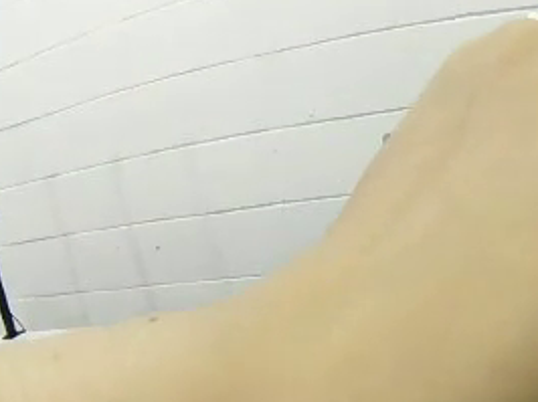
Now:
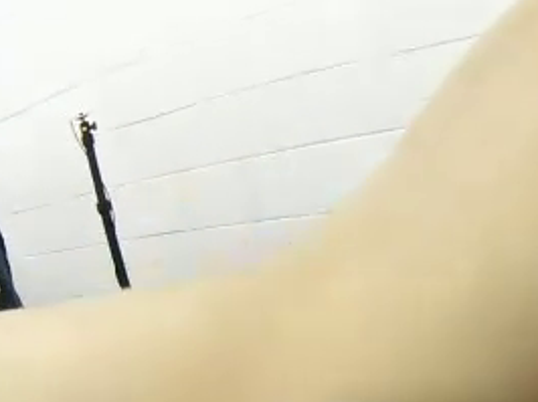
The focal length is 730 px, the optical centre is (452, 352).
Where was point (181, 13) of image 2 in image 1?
[57, 13]
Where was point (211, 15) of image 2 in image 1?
[87, 15]
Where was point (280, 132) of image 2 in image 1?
[154, 134]
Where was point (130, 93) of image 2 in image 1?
[5, 96]
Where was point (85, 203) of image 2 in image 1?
out of view
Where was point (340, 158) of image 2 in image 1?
[215, 160]
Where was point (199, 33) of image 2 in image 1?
[75, 34]
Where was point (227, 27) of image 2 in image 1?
[103, 27]
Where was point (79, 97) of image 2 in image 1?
out of view
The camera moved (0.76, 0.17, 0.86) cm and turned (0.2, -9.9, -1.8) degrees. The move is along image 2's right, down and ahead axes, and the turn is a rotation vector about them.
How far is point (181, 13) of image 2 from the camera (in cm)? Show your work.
Same point in image 1: (57, 13)
Lens distortion: too large to triangulate
Depth ≈ 190.5 cm
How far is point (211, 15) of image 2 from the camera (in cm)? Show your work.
Same point in image 1: (87, 15)
Lens distortion: too large to triangulate
Depth ≈ 187.5 cm
